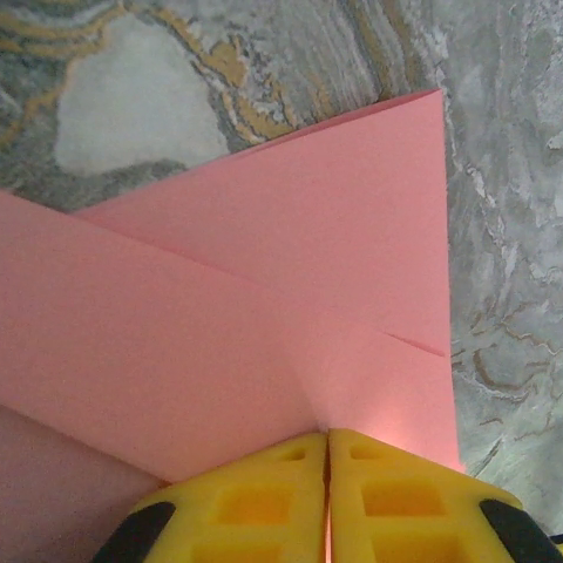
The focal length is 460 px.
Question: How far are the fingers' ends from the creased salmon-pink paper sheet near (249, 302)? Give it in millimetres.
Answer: approx 40 millimetres

